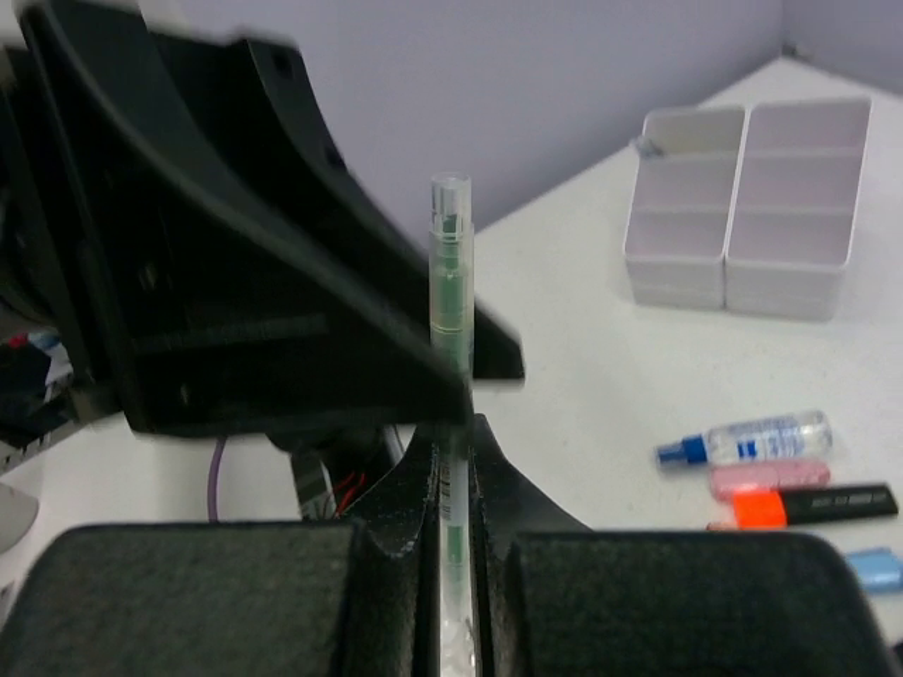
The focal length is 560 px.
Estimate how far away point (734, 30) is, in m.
0.773
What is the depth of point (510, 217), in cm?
76.9
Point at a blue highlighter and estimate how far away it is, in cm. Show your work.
Position in the image: (879, 567)
Edges: (873, 550), (876, 593)
Apparent size = sqrt((876 - 873)^2 + (593 - 550)^2) = 43 px
Physical size: about 2.7 cm
Depth = focal length * physical size / apparent size = 560 * 2.7 / 43 = 35.2 cm
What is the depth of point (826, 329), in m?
0.499
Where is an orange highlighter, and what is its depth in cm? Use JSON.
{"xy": [779, 508], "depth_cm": 40.8}
